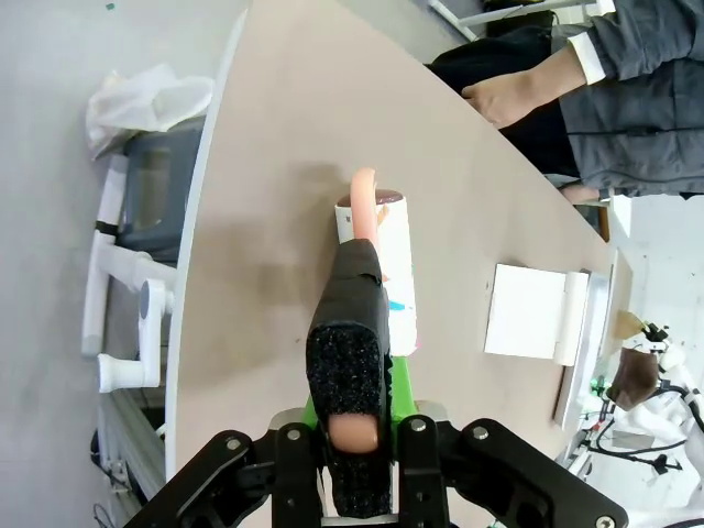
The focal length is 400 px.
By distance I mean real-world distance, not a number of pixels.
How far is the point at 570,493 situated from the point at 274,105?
0.723 ft

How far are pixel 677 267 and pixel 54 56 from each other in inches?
174.61

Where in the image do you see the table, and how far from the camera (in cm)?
(297,132), 21.9 cm

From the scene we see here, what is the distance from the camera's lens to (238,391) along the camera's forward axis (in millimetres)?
214

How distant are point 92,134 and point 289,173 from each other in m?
0.792

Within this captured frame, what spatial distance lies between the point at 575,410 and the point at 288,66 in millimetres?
1059

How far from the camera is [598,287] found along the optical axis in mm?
935

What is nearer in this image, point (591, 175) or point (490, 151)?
point (490, 151)

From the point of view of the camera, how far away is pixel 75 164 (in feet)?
2.369

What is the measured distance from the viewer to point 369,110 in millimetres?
257

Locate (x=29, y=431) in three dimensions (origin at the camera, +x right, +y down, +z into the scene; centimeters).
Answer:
(-79.7, 35.4, 67.0)

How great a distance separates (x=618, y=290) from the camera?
2184 millimetres

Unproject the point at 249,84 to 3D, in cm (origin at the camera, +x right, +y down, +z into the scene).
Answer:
(-6.0, -10.9, 19.1)

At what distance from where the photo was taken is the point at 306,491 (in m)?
0.084

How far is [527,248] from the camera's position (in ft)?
1.627

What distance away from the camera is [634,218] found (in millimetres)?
3330

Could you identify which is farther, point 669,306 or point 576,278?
point 669,306

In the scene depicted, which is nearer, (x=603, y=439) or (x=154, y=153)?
(x=154, y=153)

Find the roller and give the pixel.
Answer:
[391, 259]
